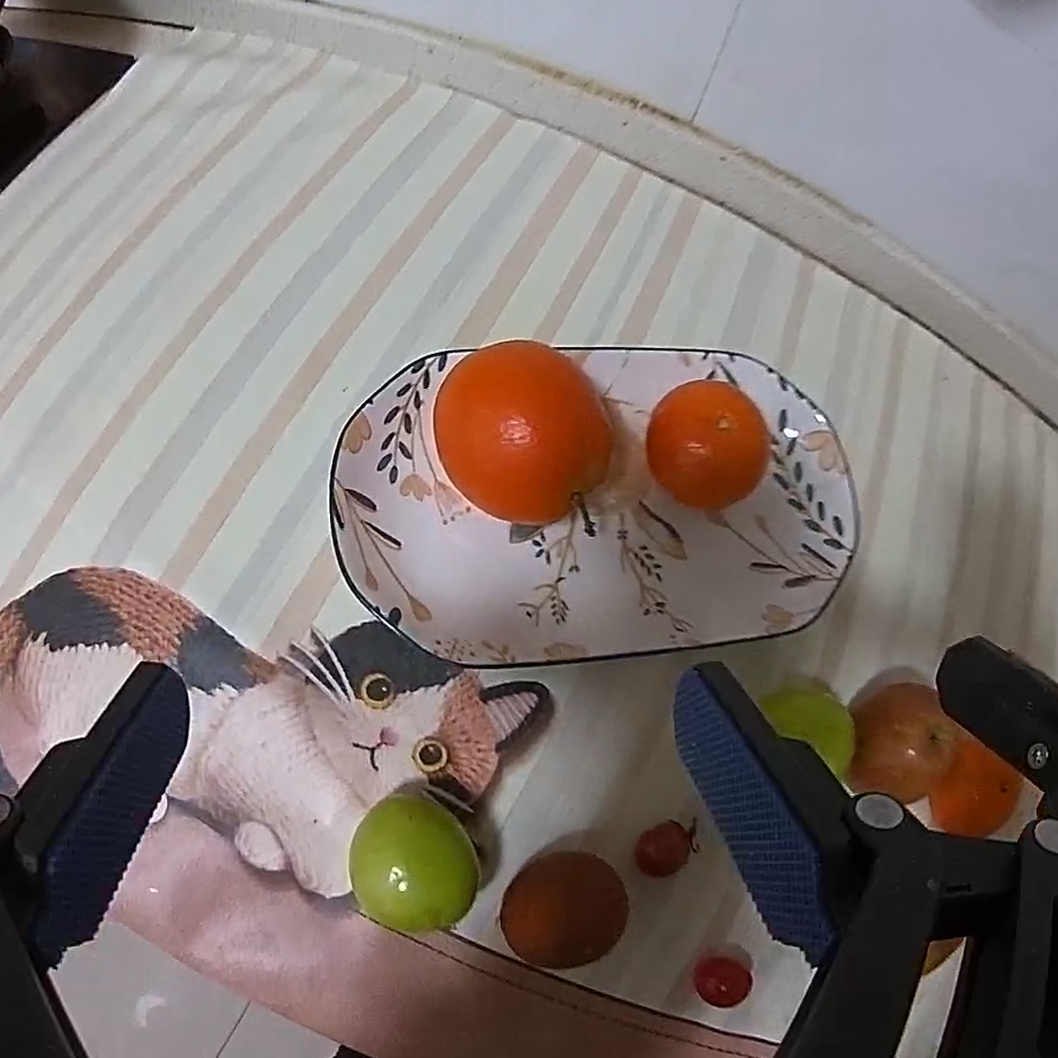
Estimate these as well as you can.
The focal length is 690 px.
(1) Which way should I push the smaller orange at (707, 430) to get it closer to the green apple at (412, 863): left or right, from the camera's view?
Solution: Left
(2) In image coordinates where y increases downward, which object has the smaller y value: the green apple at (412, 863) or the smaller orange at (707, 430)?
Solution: The smaller orange
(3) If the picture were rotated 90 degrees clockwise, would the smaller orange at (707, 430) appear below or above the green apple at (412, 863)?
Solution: Below
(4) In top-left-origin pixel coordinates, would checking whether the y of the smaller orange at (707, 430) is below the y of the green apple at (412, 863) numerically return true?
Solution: Yes
